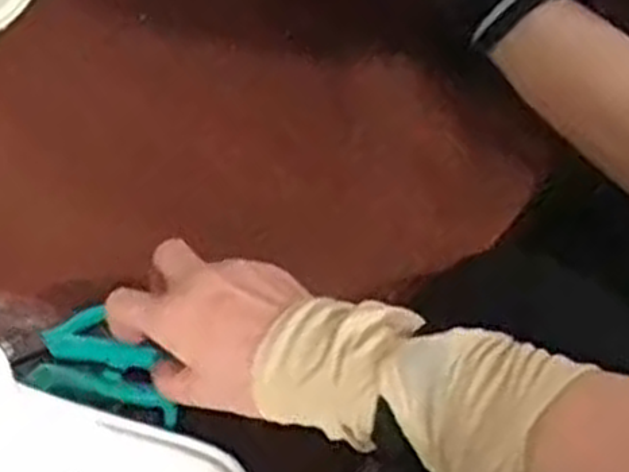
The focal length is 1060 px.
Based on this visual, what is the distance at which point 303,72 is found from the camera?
71.0cm

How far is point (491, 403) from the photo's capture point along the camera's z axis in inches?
17.13

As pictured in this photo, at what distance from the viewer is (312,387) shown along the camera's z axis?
1.558 feet

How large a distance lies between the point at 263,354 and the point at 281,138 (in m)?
0.252

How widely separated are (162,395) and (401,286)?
0.186m

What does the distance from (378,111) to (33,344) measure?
0.891 feet

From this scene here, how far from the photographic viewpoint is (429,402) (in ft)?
1.440

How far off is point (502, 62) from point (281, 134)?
0.497ft

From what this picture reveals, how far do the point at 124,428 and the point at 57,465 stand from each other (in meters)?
0.038

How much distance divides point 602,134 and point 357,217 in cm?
16.0

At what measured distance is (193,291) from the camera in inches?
20.19

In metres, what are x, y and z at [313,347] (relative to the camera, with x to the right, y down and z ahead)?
(-0.001, 0.051, 0.485)

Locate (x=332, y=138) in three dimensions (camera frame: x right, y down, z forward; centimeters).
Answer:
(1.1, -6.4, 70.2)

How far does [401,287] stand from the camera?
0.664 metres

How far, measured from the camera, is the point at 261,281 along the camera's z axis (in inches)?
20.52

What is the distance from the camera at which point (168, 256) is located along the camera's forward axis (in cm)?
56.2

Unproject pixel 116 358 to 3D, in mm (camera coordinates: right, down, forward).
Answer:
(-107, 66, 562)

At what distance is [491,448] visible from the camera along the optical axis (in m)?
0.437
